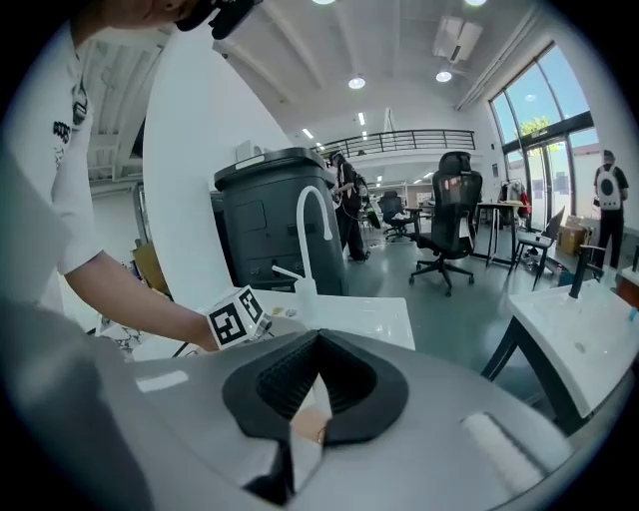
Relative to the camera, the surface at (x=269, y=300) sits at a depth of 49.6 cm.
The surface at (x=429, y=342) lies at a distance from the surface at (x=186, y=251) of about 134.4 cm.
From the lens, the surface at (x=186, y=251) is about 48.0 cm away.
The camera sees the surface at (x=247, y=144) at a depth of 148.3 cm.
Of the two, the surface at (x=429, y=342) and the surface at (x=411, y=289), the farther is the surface at (x=411, y=289).
